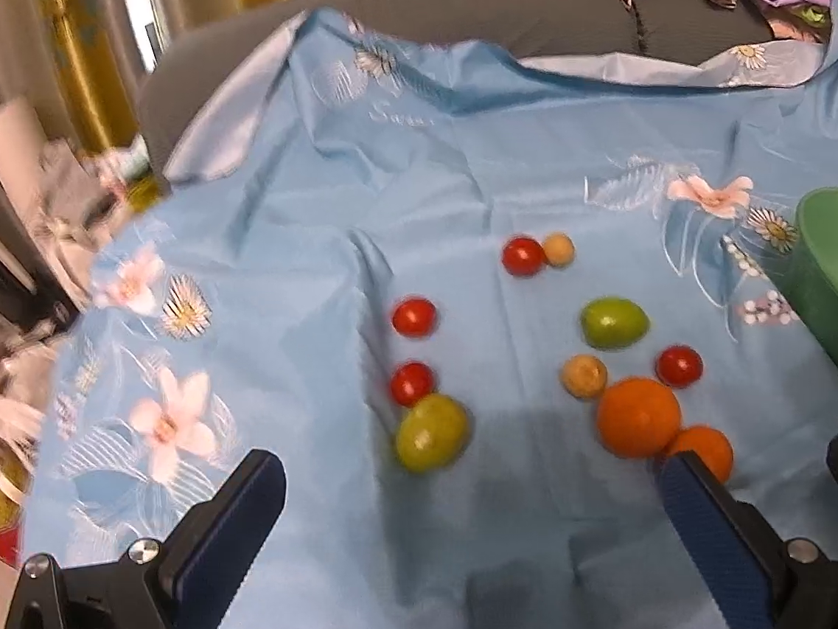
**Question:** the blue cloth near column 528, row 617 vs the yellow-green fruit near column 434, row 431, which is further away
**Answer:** The yellow-green fruit.

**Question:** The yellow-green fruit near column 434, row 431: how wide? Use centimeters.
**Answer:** 4 cm.

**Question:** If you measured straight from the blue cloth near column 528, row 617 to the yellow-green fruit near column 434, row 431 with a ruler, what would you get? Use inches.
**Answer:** 4 in.

